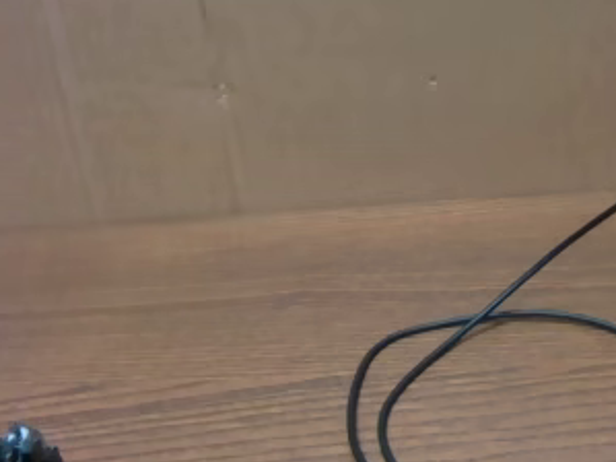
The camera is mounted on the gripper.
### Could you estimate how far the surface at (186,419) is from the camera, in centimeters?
40.0 cm

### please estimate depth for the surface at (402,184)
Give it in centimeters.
63.0 cm

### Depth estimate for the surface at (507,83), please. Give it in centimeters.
57.5 cm

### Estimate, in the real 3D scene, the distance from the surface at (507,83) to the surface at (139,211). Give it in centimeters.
37.7 cm

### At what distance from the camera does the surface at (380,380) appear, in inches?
15.8 in

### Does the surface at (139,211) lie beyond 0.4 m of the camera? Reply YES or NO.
YES

